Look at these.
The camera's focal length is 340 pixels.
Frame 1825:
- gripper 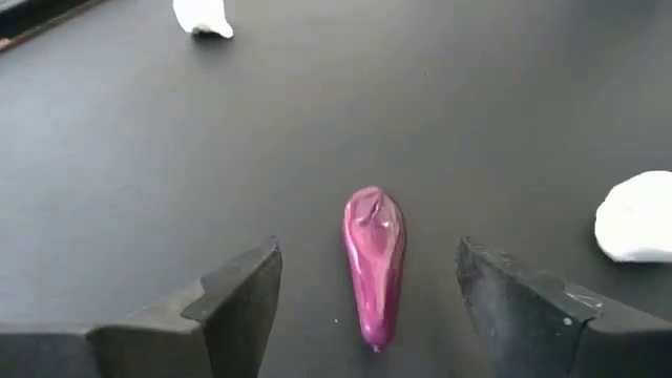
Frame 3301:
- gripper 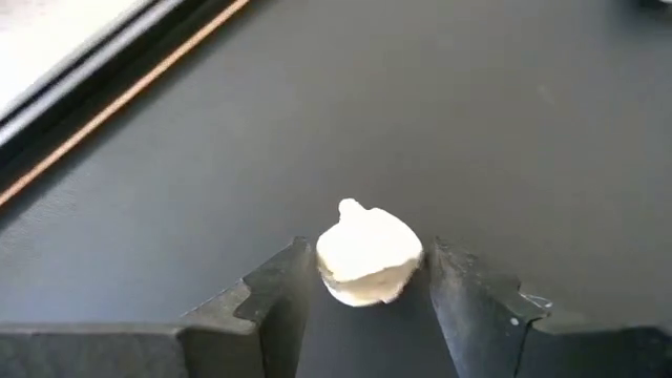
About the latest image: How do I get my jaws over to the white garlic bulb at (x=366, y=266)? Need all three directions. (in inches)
Measured from the fingertips in the gripper frame, the white garlic bulb at (x=366, y=266) lies 0.1 in to the left, 0.0 in down and 0.3 in back.

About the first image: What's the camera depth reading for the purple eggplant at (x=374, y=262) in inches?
Seen from the camera, the purple eggplant at (x=374, y=262) lies at a depth of 4.5 in.

